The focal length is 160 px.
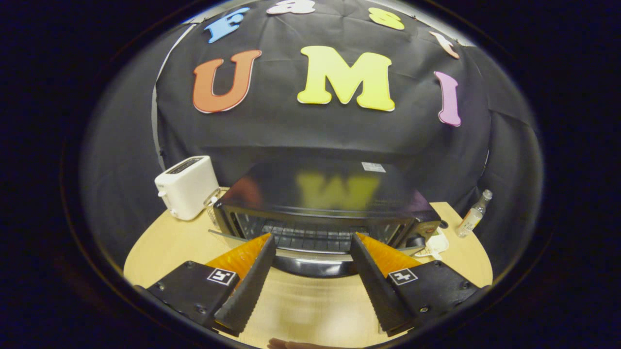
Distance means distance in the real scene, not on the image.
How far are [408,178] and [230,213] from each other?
656 mm

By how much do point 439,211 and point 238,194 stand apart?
67.5 cm

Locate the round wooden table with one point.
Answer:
[160, 247]

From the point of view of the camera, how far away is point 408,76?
398 millimetres

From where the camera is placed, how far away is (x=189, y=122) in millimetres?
466

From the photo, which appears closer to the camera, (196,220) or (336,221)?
(336,221)

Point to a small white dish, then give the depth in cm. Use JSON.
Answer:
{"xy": [435, 245], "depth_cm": 30.2}

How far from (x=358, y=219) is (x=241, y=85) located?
1.968 feet

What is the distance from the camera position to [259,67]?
0.399 metres

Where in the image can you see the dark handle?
(310, 269)

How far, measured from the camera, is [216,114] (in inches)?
18.40

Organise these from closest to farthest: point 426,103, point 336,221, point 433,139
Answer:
point 336,221 < point 426,103 < point 433,139

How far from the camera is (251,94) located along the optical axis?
0.447 metres

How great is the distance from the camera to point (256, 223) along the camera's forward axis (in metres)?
0.290

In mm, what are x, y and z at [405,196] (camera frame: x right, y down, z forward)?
(149, 36, 225)

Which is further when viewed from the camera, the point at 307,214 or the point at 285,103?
the point at 285,103

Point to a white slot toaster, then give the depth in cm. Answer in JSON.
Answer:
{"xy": [186, 186], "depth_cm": 34.5}

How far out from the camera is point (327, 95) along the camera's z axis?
1.501ft

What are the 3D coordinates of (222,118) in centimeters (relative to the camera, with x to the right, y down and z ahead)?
(-35.2, -25.5, 47.7)

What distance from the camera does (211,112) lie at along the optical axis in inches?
18.14

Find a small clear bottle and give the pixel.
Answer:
(474, 214)

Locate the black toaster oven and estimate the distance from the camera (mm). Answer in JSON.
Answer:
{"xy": [320, 194], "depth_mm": 225}

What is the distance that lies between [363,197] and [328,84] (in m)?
0.455
